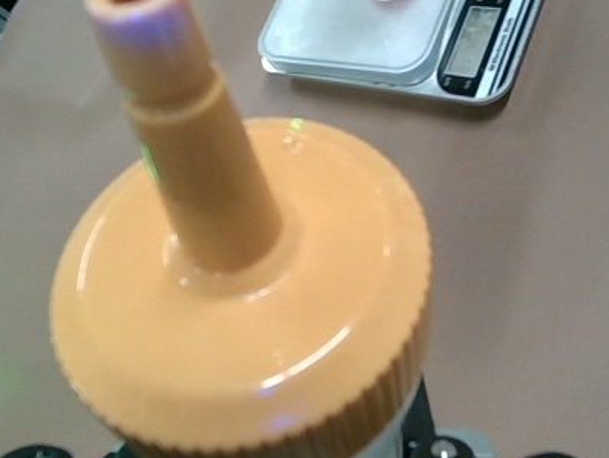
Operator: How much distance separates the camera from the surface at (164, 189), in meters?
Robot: Approximately 0.080m.
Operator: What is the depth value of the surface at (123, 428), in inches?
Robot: Approximately 3.2in.
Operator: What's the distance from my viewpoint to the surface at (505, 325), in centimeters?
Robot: Approximately 32.8cm.
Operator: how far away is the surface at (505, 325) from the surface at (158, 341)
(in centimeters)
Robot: Approximately 28.1cm.
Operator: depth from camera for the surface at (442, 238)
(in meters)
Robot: Approximately 0.364m.
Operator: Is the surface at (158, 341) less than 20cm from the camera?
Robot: Yes.
